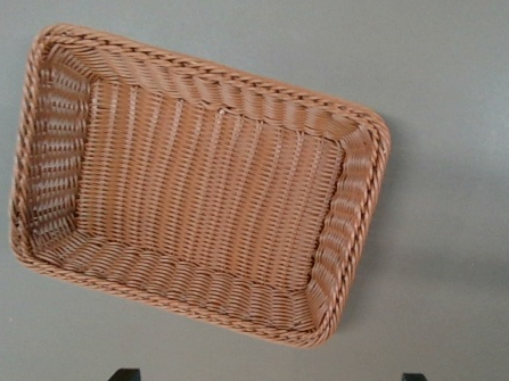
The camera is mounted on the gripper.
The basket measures 245 mm across.
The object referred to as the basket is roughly 346 mm long.
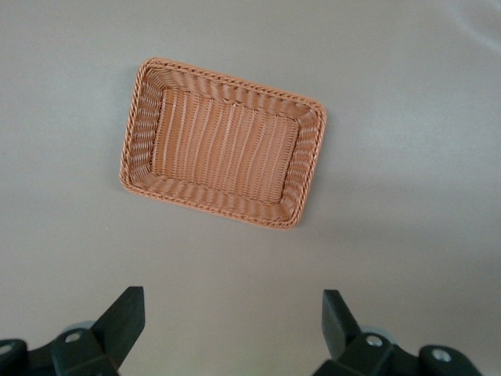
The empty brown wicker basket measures 244 mm across.
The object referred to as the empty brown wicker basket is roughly 345 mm long.
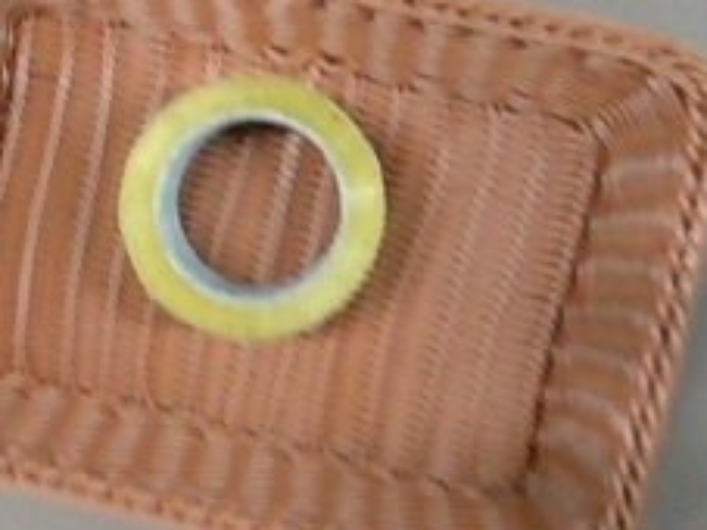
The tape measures 119 mm across.
